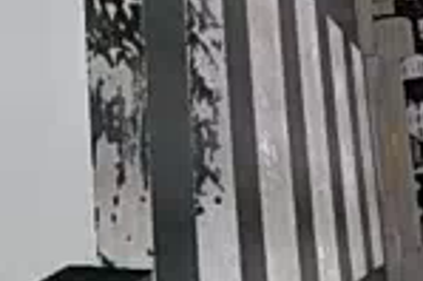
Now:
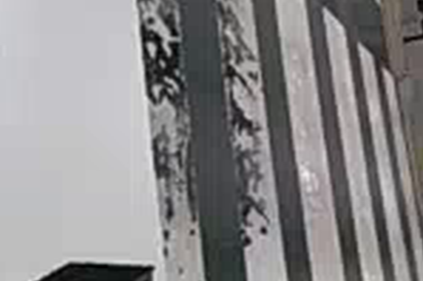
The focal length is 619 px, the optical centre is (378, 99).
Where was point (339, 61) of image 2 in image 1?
[306, 34]
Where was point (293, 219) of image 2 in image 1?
[249, 190]
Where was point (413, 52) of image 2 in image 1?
[382, 30]
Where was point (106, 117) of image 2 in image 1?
[40, 86]
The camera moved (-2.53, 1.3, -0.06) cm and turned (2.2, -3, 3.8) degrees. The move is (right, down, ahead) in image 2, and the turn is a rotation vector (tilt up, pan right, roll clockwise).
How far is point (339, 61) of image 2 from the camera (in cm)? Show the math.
In image 1: (306, 34)
Lens distortion: small
Without the rotation = (306, 34) rotated by (-2.2, 3, -3.8) degrees = (336, 62)
Shift in x = 336 - 339 = -3 px, too small to triangulate
Estimated depth ~ 454.6 cm
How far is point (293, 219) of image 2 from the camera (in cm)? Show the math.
In image 1: (249, 190)
Lens distortion: small
Without the rotation = (249, 190) rotated by (-2.2, 3, -3.8) degrees = (289, 221)
Shift in x = 289 - 293 = -4 px, too small to triangulate
Estimated depth ~ 303.6 cm
